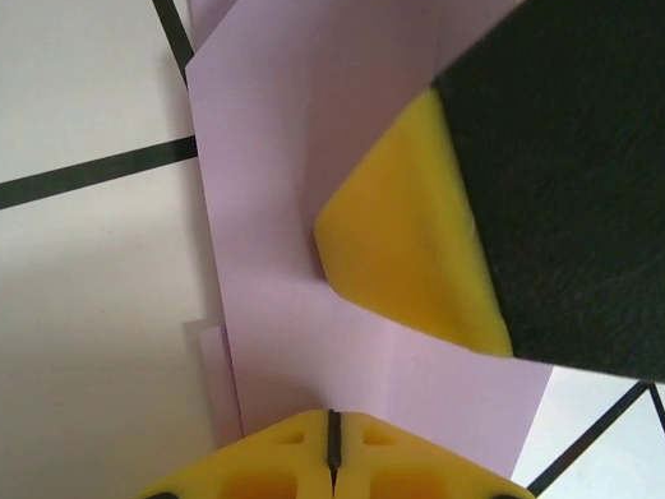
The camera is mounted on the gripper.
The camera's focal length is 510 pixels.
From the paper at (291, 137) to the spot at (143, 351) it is 2 inches.
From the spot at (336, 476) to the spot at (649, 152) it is 2 inches.
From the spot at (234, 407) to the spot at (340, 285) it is 1 inch.
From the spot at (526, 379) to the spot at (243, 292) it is 3 inches.
